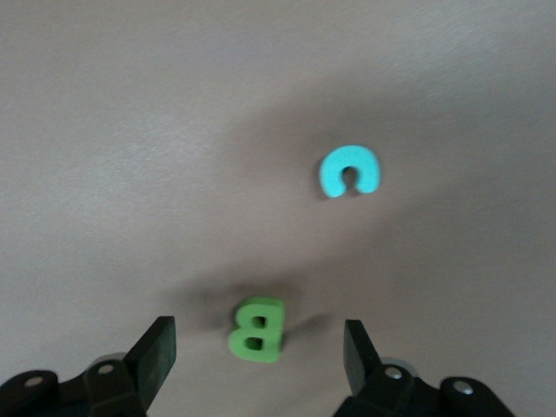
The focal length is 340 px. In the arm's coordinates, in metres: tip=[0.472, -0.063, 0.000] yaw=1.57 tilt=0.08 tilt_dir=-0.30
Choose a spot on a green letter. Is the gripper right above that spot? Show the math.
Green letter: at (255, 339)
Where the gripper would land: (260, 335)
Offset right in the picture ≈ -0.003 m
Offset up in the picture ≈ -0.006 m
Picture right, in the arm's axes = (cos(yaw), sin(yaw)) = (cos(1.57), sin(1.57)) = (0.001, 1.000)
Picture up, in the arm's axes = (-sin(yaw), cos(yaw)) = (-1.000, 0.001)
Move = offset right · picture right + offset up · picture up = -0.003 · (0.001, 1.000) + (-0.006) · (-1.000, 0.001) = (0.006, -0.003) m
Target = tip + move = (0.472, -0.063) + (0.006, -0.003) = (0.478, -0.066) m
Length of the move = √(0.006² + (-0.003)²) = 0.007 m
Lined up (within 0.02 m)? 0.007 < 0.02, so yes
